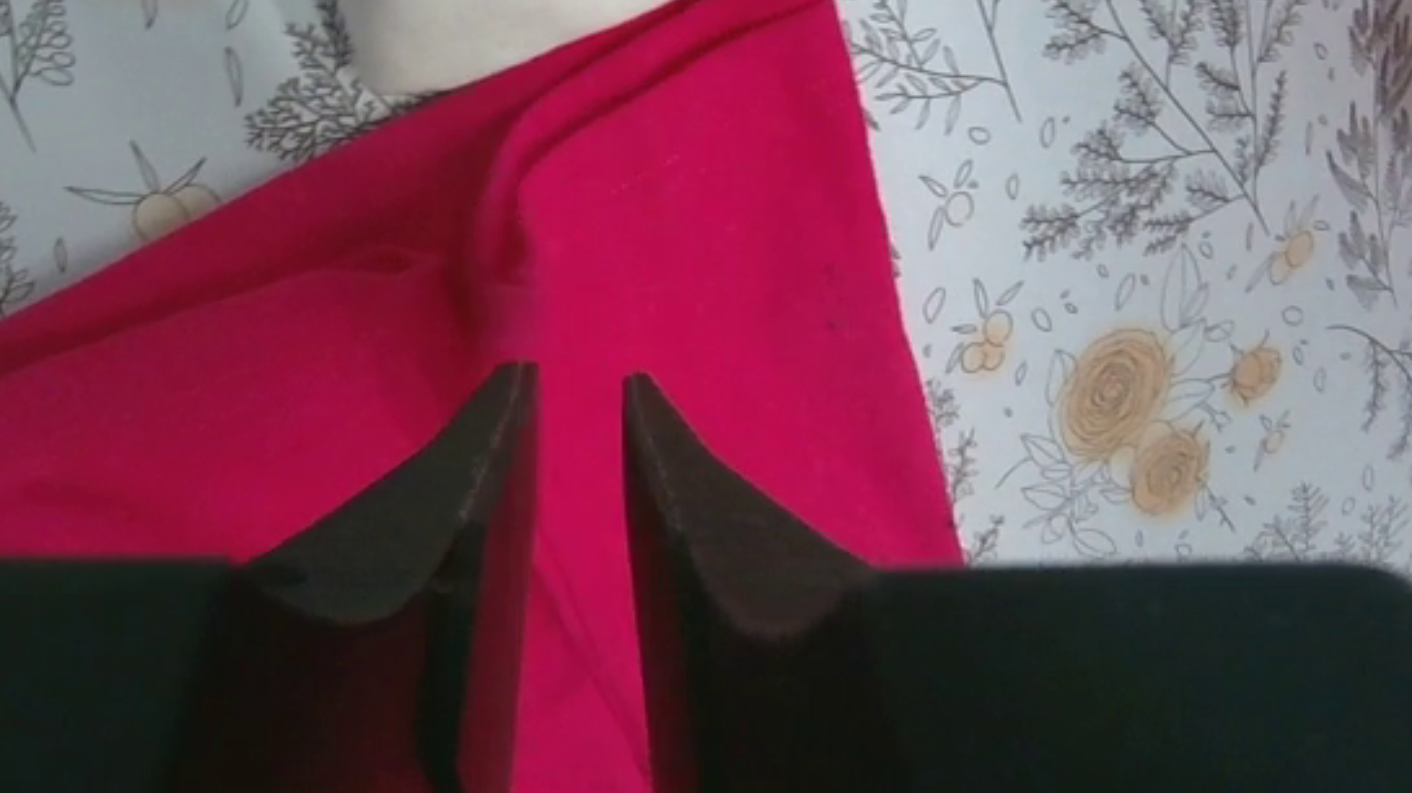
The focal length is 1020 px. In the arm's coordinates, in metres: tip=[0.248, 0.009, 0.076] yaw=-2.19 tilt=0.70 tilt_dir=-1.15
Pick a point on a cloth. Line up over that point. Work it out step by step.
Cloth: at (649, 198)
Spot straight below the gripper: (465, 290)
Offset right in the picture: about 0.039 m
Offset up in the picture: about 0.016 m
Picture right, in the arm's axes = (cos(yaw), sin(yaw)) = (cos(-2.19), sin(-2.19)) = (-0.580, -0.814)
Picture up, in the arm's axes = (-sin(yaw), cos(yaw)) = (0.814, -0.580)
Move = offset right * picture right + offset up * picture up = 0.039 * (-0.580, -0.814) + 0.016 * (0.814, -0.580) = (-0.010, -0.041) m
Target = tip + move = (0.248, 0.009) + (-0.010, -0.041) = (0.238, -0.032) m
Distance to move = sqrt((-0.010)^2 + (-0.041)^2) = 0.042 m
Lined up before moving (within 0.02 m)? 0.042 >= 0.02, so no
